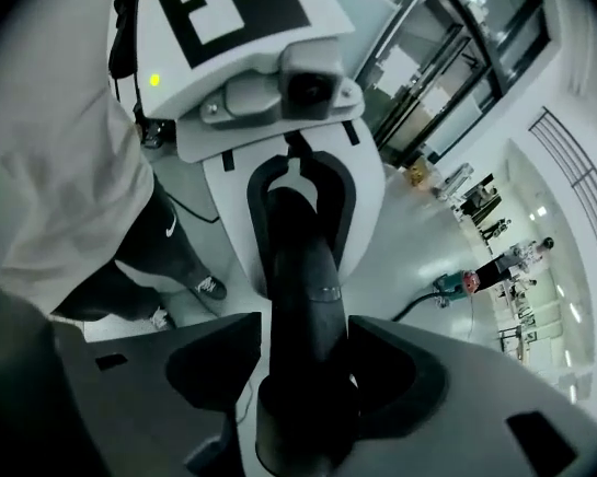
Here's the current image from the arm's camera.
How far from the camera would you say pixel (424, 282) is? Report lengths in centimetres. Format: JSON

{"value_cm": 158.2}

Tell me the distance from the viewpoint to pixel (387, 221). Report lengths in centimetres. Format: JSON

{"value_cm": 180.9}

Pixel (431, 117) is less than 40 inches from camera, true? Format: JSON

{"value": false}

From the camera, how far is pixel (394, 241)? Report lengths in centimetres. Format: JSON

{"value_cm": 169.5}

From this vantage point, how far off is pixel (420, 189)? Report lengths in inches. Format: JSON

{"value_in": 111.7}

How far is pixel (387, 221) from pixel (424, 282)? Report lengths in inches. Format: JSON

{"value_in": 33.2}

